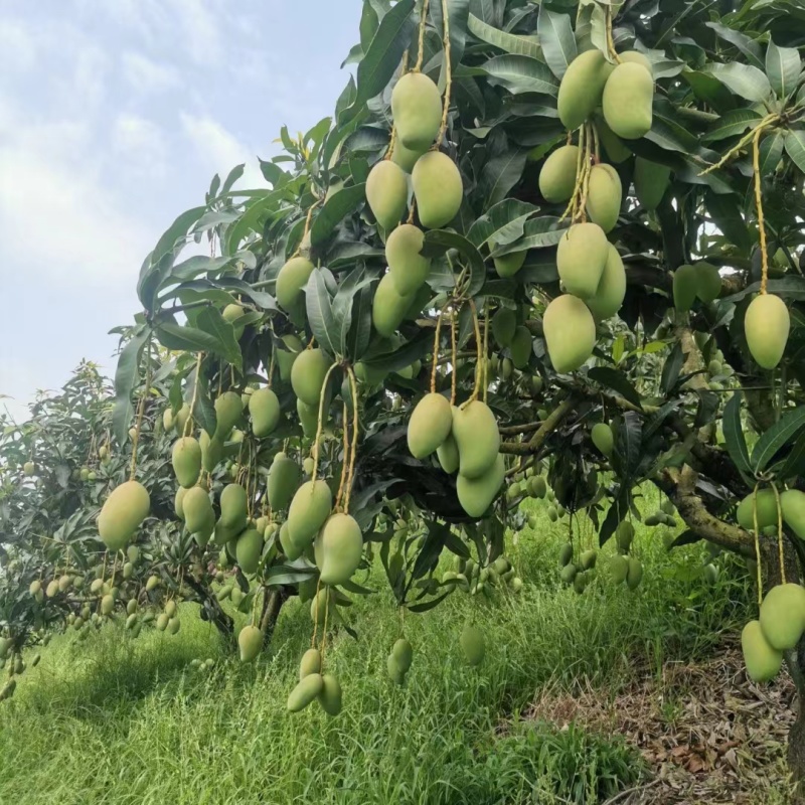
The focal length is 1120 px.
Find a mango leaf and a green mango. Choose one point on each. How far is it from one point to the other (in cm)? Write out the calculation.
Mango leaf: at (127, 382), depth: about 173.9 cm
Green mango: at (582, 88), depth: about 144.2 cm
Gap across the image: about 76.0 cm
Depth gap = 173.9 - 144.2 = 29.7 cm
Distance = sqrt(gap across the image^2 + depth gap^2) = sqrt(76.0^2 + 29.7^2) = 81.6 cm
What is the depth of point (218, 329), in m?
1.81
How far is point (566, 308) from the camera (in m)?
1.48
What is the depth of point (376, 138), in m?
1.73
